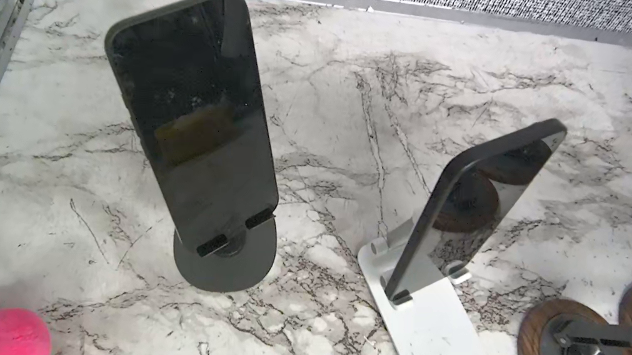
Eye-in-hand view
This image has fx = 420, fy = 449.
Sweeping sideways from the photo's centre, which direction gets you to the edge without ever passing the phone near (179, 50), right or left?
right

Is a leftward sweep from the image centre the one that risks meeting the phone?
yes

